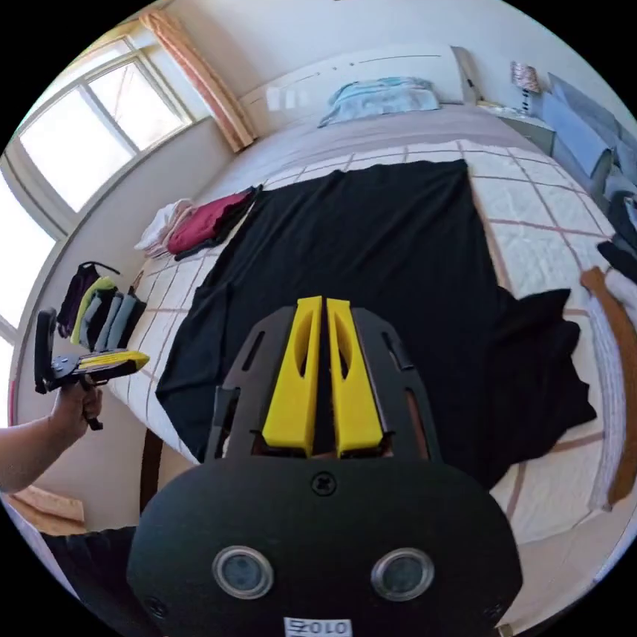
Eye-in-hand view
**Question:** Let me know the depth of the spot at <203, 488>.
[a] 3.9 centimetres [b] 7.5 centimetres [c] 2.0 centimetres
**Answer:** [a]

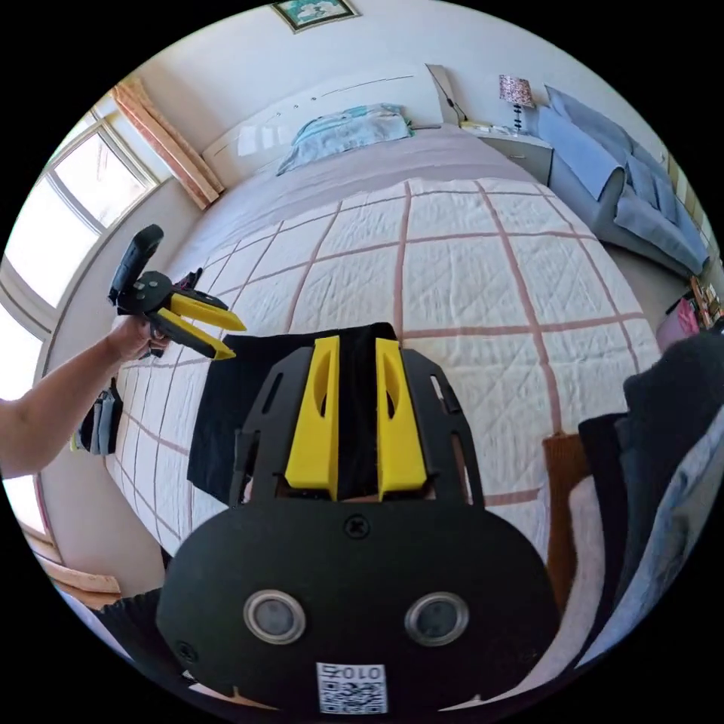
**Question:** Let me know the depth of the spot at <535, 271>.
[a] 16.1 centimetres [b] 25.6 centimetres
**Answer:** [b]

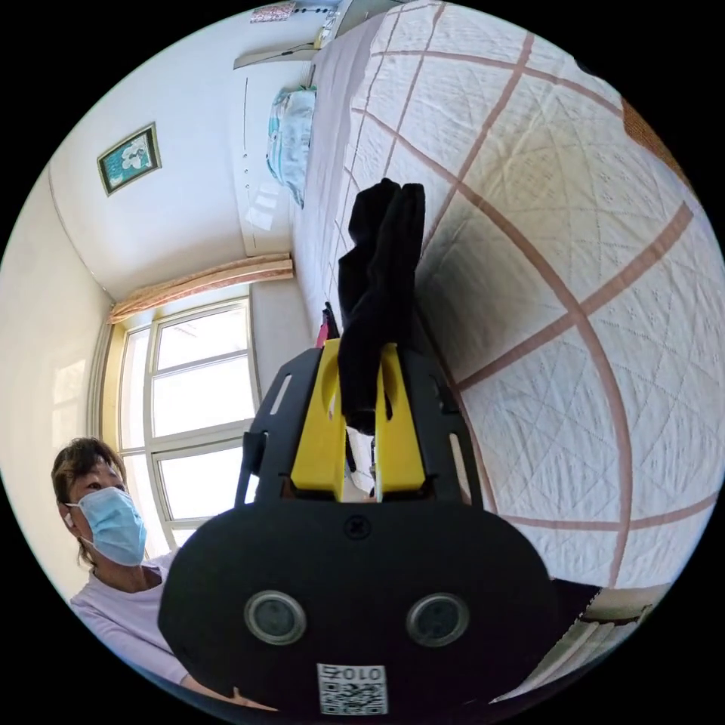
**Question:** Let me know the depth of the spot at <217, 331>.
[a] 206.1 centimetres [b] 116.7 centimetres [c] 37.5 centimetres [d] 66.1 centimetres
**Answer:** [a]

